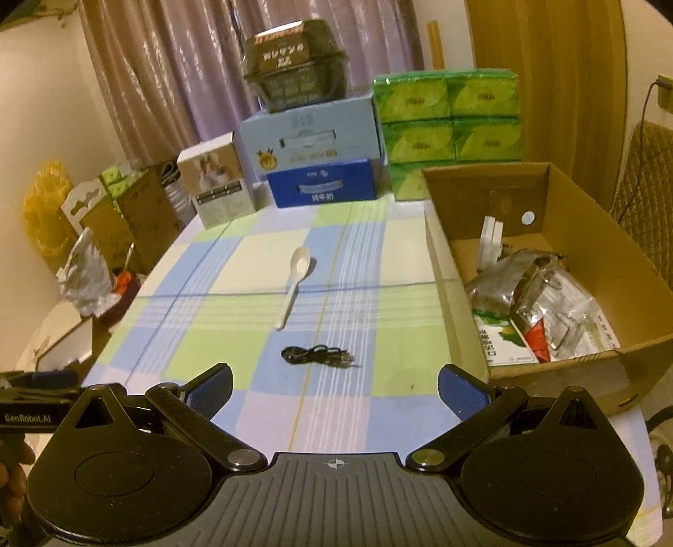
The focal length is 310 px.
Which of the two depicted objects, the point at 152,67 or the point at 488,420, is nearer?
the point at 488,420

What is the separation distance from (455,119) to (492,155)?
0.319ft

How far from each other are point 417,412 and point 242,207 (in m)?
0.584

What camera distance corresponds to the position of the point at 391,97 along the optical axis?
0.468 m

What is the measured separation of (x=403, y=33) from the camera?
1.050m

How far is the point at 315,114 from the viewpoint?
52.5cm

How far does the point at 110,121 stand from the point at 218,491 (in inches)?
89.68

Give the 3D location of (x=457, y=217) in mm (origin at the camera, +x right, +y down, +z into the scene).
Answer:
(189, -113, 450)

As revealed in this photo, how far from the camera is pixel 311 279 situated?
0.486 m

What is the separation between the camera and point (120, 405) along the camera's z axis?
66 millimetres

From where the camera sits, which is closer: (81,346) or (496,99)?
(496,99)

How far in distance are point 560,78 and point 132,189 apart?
1.578 m

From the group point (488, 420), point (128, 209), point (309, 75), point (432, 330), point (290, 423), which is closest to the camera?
point (488, 420)

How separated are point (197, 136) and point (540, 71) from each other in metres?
1.640

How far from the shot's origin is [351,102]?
0.497m

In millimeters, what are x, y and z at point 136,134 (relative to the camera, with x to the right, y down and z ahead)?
(-1259, -995, 1530)

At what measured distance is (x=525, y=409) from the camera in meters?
0.074

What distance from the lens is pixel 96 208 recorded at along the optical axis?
3.420 ft

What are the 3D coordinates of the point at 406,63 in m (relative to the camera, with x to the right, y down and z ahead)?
(0.329, -1.054, 1.152)

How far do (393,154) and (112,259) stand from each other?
1239 mm

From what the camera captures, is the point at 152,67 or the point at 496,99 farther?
the point at 152,67

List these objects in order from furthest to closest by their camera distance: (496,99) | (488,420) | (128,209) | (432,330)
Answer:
1. (128,209)
2. (496,99)
3. (432,330)
4. (488,420)

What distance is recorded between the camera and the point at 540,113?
1.907 ft
